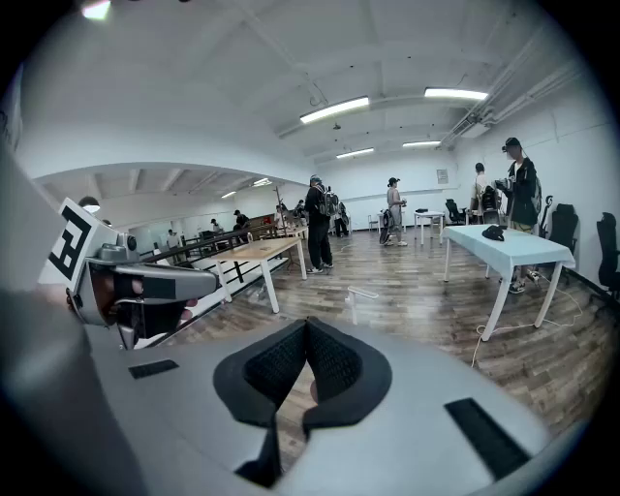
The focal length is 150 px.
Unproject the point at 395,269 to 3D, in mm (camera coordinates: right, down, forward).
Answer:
(1494, 407, 2268)

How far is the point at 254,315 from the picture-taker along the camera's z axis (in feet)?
5.598

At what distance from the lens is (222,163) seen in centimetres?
221.2

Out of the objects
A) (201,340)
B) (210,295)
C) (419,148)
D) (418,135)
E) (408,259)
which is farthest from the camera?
(419,148)

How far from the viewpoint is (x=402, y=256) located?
276.5cm

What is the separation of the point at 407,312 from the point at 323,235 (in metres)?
1.771

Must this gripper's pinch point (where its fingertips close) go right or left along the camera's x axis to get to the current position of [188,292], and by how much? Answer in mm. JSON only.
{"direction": "left", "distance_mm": 115}

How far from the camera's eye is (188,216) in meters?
5.796

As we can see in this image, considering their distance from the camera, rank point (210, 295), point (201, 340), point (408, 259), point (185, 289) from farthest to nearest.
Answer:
point (408, 259) > point (210, 295) > point (201, 340) > point (185, 289)

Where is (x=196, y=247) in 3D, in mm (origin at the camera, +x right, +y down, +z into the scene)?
(-1631, 23, 1839)

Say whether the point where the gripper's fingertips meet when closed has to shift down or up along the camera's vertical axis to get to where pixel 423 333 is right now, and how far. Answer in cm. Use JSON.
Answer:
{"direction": "down", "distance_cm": 72.8}

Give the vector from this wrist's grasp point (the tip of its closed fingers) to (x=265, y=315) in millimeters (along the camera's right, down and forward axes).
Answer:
(-514, 806, 1573)

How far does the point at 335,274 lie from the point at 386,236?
89.39 inches

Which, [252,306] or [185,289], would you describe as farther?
[252,306]

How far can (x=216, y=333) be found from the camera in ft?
4.532

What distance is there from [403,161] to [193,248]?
6.955 meters

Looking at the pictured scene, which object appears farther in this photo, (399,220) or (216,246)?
(216,246)

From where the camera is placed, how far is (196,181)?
523.5cm

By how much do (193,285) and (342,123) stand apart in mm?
4818

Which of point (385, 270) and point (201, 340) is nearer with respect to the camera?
point (201, 340)

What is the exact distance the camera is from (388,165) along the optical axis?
16.334ft

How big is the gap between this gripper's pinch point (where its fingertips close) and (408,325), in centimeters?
157.5

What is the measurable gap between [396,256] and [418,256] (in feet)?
1.452

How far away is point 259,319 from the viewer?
1621 millimetres

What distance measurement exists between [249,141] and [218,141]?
0.842 m

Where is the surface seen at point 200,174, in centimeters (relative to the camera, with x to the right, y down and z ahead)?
(-436.1, -287.6, 479.8)

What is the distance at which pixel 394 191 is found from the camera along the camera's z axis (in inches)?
137.56
